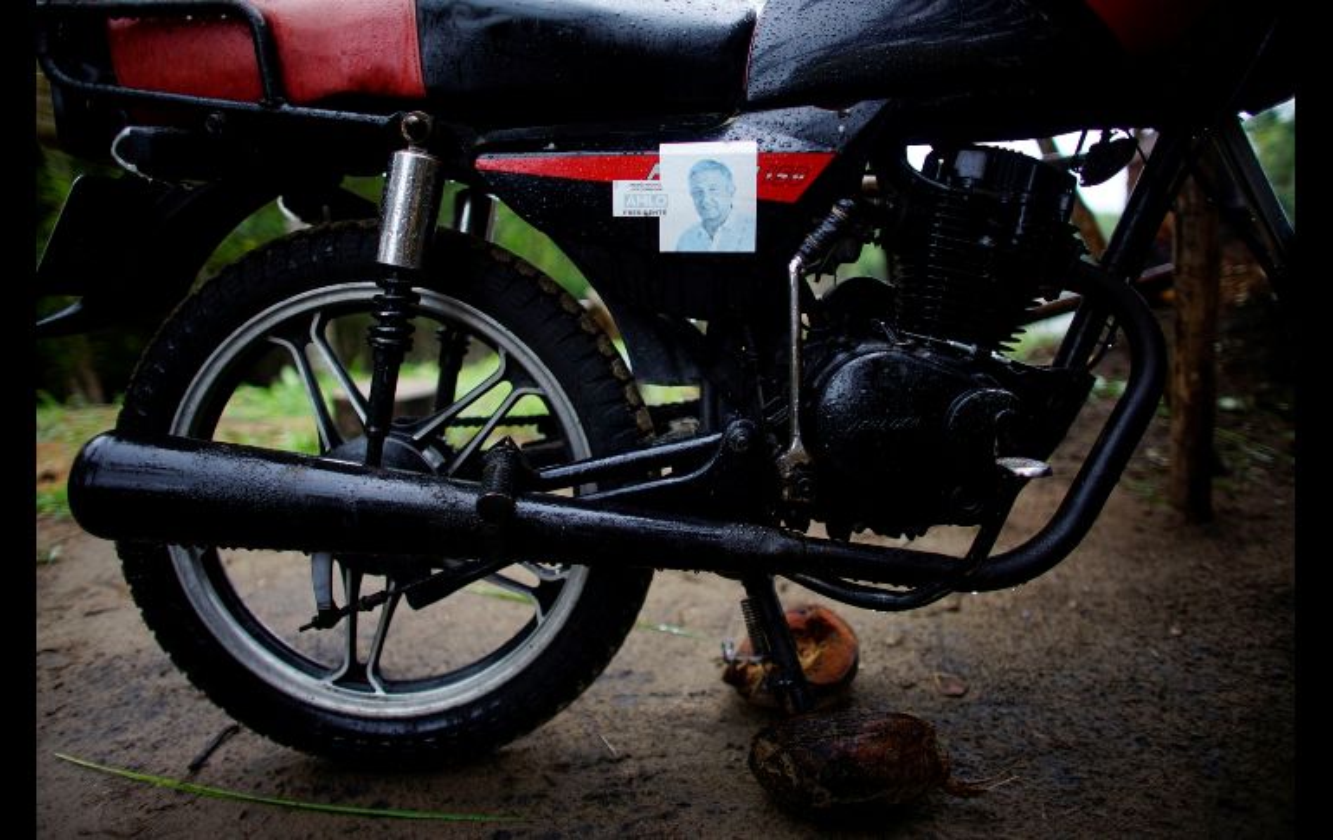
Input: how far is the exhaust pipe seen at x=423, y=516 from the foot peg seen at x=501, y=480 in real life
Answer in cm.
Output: 8.8 cm.
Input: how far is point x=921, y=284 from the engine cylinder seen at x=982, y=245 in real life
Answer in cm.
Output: 7.4 cm.
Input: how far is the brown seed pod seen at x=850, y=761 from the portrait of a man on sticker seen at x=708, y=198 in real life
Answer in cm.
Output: 63.4 cm.
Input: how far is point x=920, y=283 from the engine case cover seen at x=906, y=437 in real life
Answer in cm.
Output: 17.2 cm.
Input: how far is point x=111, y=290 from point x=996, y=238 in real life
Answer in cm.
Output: 102.7 cm.
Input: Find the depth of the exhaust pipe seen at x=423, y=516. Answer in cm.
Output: 102.2 cm.
